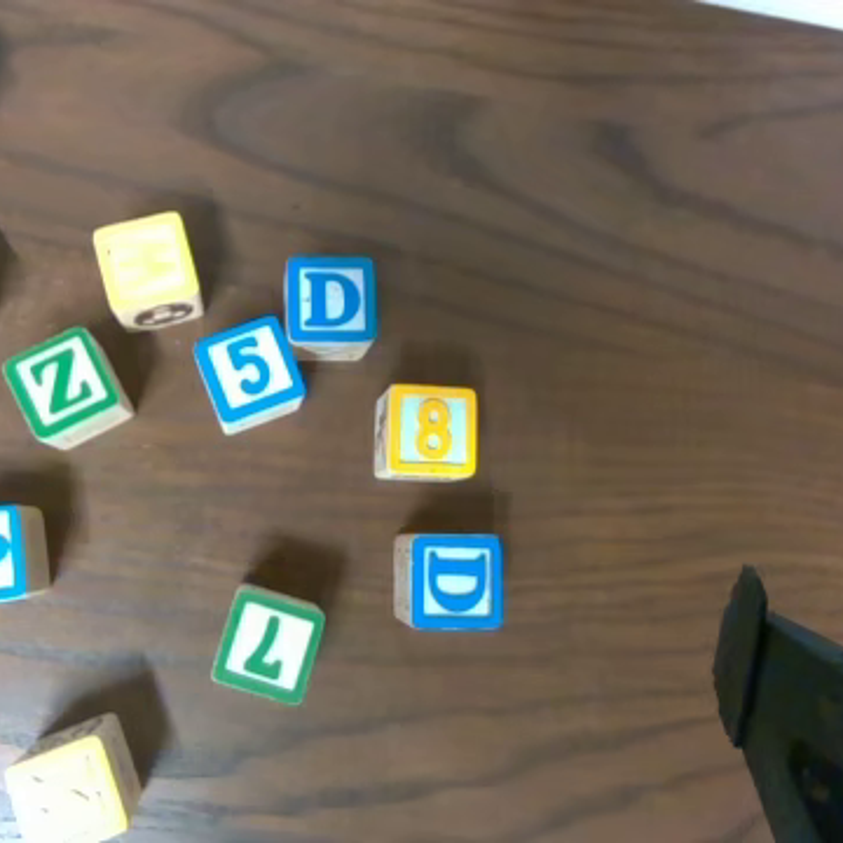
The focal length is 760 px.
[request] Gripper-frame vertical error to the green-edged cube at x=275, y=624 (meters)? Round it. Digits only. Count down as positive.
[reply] 0.09
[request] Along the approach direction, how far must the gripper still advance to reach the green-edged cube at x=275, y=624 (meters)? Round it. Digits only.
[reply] 0.12
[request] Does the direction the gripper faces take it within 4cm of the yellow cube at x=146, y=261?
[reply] no
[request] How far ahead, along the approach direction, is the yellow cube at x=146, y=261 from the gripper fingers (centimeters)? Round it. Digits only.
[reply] 19
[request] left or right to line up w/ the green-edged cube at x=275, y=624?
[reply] left
